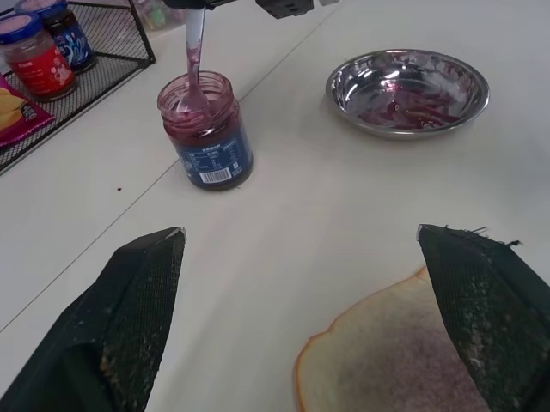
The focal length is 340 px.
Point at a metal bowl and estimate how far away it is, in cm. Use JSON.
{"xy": [407, 88], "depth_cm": 33.0}
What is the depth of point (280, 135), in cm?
31.8
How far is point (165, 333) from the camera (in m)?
0.08
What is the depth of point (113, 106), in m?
0.39
